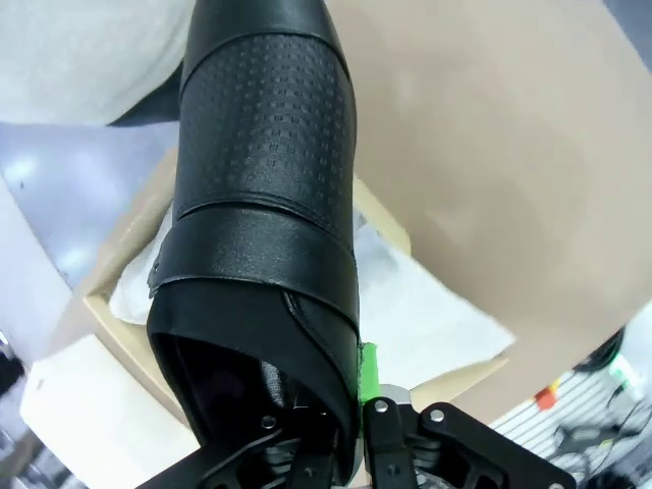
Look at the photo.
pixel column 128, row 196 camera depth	1536 millimeters.
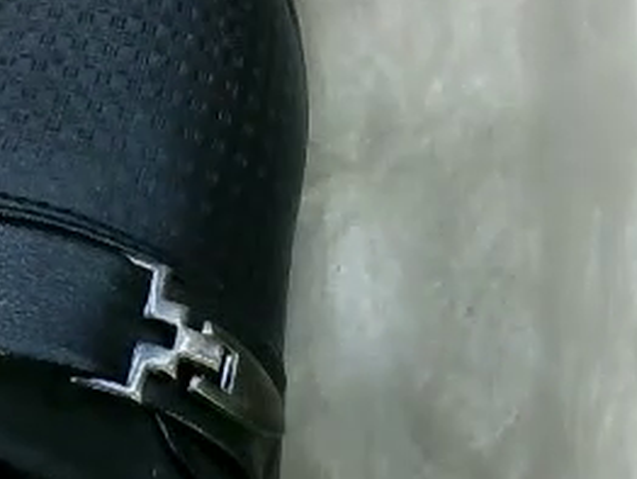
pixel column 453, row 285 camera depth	250 millimeters.
